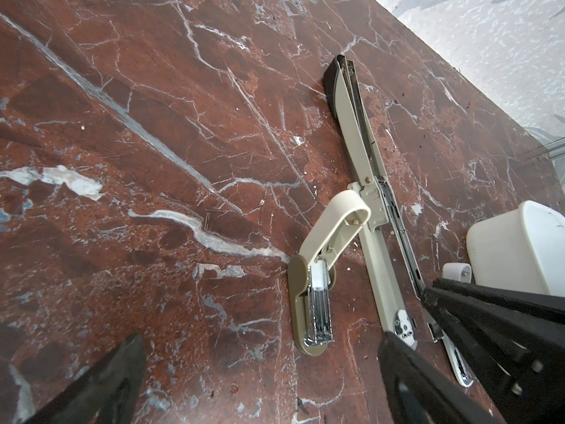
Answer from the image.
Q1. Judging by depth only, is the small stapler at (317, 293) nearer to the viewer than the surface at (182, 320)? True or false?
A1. False

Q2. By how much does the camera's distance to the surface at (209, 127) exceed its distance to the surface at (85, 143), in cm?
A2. Estimated 5.0 centimeters.

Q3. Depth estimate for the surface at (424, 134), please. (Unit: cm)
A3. About 37.6 centimeters from the camera.

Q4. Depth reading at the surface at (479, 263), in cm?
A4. 31.5 centimeters from the camera.

